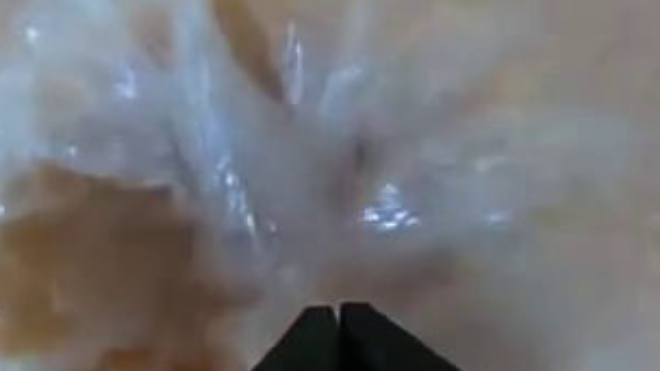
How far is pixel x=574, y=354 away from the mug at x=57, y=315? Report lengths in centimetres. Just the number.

14.8

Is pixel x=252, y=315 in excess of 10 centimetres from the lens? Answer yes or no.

yes

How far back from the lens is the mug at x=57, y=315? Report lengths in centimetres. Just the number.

19.5

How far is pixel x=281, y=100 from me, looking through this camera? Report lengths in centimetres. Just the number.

20.2

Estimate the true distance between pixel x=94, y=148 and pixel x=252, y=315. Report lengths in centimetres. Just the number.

6.6

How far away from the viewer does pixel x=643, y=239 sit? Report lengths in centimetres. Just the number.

20.4

